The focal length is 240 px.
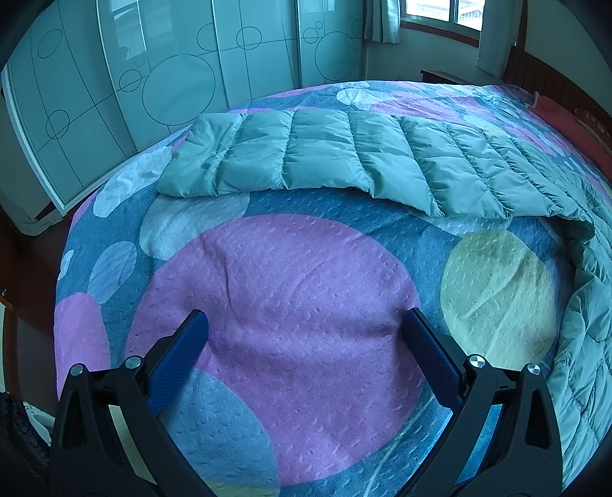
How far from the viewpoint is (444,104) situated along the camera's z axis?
0.30m

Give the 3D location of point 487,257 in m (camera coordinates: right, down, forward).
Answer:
(0.115, 0.006, 0.117)

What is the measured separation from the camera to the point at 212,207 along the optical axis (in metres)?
0.15

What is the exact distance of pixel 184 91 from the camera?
3.724 ft

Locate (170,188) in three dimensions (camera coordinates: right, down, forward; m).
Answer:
(-0.102, -0.044, 0.153)

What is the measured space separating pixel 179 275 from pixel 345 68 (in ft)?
7.57

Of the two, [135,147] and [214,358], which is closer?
[214,358]

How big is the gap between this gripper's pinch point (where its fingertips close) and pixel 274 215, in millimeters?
59

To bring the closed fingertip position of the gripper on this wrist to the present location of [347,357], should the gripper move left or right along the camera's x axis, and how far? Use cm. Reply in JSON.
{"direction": "right", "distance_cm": 1.8}

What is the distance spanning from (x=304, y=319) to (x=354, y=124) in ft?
0.57

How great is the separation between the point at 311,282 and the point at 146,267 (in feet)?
0.34

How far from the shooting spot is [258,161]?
15.0 cm

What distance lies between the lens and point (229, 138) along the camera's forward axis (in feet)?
0.62

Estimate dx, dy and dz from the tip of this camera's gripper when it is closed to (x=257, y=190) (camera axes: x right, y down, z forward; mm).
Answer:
(-30, -70, 14)

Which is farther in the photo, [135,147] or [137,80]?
[135,147]

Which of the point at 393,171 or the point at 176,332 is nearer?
the point at 176,332

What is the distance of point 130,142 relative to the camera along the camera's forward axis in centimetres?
113.1

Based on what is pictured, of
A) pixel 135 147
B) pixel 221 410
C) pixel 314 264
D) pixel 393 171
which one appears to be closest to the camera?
pixel 221 410

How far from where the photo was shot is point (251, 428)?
7.4cm

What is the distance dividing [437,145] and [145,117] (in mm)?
1646

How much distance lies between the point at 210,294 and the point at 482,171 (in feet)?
0.71

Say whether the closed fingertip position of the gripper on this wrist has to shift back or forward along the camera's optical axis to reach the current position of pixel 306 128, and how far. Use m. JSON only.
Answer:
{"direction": "forward", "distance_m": 0.054}

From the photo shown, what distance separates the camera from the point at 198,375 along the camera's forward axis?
0.286 feet

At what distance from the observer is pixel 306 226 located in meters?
0.14

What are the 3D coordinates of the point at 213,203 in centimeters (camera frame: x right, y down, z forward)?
(-6.6, -3.1, 15.7)

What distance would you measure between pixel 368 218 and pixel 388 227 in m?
0.01

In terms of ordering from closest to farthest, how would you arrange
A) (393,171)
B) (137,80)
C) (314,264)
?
(314,264), (393,171), (137,80)
